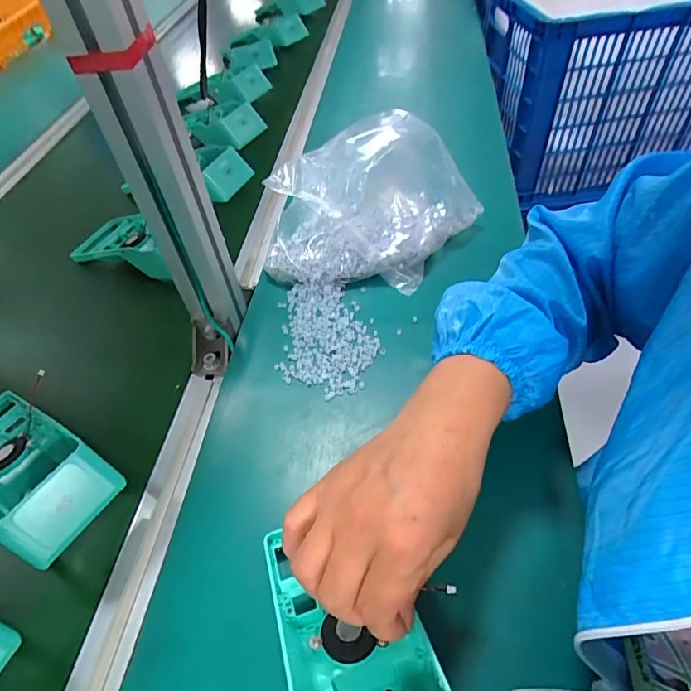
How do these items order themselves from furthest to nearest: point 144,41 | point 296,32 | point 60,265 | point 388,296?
1. point 296,32
2. point 60,265
3. point 388,296
4. point 144,41

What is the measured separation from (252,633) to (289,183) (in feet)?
1.406

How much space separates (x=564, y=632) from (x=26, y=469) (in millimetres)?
417

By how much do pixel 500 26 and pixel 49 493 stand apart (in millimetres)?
1281

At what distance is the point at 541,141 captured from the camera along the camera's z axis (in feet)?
3.430

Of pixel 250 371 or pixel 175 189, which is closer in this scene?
pixel 175 189

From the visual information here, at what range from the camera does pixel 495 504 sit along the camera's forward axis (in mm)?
319

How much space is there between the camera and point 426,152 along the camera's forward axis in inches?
20.38

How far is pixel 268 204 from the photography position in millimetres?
623

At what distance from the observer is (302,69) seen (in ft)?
3.176

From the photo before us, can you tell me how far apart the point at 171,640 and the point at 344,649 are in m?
0.123

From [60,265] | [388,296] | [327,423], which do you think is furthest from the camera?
[60,265]

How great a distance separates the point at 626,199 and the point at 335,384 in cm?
26.4

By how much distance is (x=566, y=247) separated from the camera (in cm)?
33.4

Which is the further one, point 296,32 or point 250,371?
point 296,32

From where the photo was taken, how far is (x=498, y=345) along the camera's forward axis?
29.6 cm

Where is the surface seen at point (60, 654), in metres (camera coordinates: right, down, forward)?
(-0.191, 0.207, 0.315)

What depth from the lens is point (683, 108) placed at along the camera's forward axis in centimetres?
102.2

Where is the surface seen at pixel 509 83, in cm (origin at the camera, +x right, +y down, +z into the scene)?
(36.5, -58.5, 104.5)

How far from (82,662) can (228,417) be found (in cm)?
19.5

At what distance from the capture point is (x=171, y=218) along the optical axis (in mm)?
362

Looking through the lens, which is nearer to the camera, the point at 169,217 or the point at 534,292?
the point at 534,292

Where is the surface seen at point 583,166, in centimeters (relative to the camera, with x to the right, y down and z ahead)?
(56.3, -42.2, 110.7)
